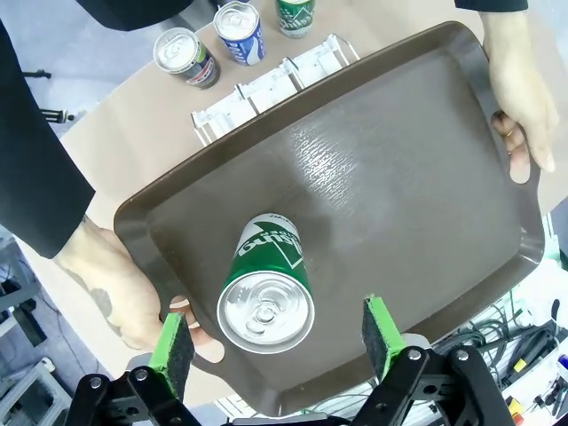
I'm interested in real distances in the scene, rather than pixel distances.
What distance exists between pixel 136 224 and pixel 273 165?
0.473 ft

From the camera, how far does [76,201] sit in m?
0.215

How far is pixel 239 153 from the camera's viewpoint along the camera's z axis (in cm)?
28.5

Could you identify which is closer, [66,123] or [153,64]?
[153,64]

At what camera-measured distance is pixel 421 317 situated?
333 mm

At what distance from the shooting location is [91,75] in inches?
48.37

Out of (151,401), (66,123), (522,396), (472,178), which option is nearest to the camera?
(151,401)

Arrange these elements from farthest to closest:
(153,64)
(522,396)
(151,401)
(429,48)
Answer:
(522,396) → (153,64) → (429,48) → (151,401)

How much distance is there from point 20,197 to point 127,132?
0.319m

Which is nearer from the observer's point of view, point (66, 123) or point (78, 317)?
point (78, 317)

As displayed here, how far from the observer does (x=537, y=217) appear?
11.12 inches

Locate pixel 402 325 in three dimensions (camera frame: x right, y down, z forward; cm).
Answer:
(13.7, 12.4, 33.4)

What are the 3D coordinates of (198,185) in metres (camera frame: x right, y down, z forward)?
(-0.078, -0.028, 0.295)

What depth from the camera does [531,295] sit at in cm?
62.4

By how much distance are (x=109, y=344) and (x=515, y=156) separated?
0.736 meters

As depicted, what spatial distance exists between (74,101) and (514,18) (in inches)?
65.05

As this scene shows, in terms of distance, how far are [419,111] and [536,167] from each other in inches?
5.68

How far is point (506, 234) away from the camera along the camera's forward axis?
314 millimetres

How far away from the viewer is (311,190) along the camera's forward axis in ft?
0.970

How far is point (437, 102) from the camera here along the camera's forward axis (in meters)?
0.278

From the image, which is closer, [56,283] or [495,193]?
[495,193]

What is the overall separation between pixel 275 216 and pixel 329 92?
0.119 metres

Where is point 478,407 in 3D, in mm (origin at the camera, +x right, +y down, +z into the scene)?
(58, 56, 69)
